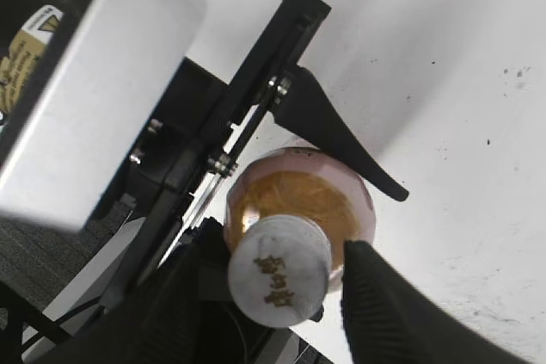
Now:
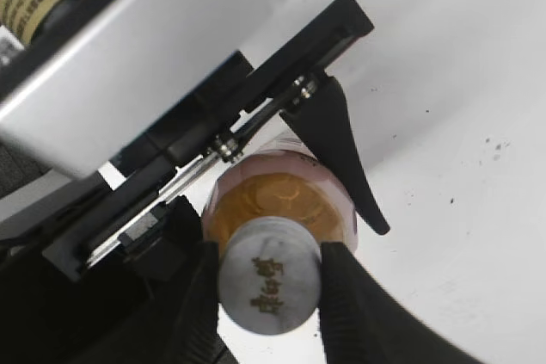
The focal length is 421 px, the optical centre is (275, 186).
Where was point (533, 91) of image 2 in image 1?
[539, 7]
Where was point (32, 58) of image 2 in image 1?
[3, 143]
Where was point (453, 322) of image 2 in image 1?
[528, 267]
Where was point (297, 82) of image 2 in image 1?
[271, 82]
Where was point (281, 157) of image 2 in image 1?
[278, 156]
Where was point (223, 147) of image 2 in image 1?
[217, 164]
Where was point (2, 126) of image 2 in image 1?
out of view
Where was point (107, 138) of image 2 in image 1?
[86, 191]
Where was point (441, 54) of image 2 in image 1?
[430, 3]
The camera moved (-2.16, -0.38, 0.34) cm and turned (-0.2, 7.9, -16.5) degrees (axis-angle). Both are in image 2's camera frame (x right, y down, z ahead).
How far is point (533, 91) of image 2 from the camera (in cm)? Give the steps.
Match in image 1: (539, 7)
Lens distortion: small
Corrected for the turn = (539, 7) rotated by (0.2, -7.9, 16.5) degrees = (501, 87)
Shift in x = 501 - 533 = -32 px
Pixels from centre = 501 - 275 = 226 px
Depth = (focal length * move right - pixels from centre * move ahead) / shift = (421 * (-2.16) - 226 * 0.34) / (-32) = (-909.36 - 76.84) / (-32) = -986.2 / (-32) = 30.8 cm
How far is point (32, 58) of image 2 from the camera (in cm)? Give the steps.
Match in image 1: (3, 143)
Lens distortion: small
Corrected for the turn = (3, 143) rotated by (0.2, -7.9, 16.5) degrees = (-60, 45)
Shift in x = -60 - 32 = -92 px
Pixels from centre = -60 - 275 = -335 px
Depth = (focal length * move right - pixels from centre * move ahead) / shift = (421 * (-2.16) - (-335) * 0.34) / (-92) = (-909.36 - (-113.9)) / (-92) = -795.46 / (-92) = 8.6 cm
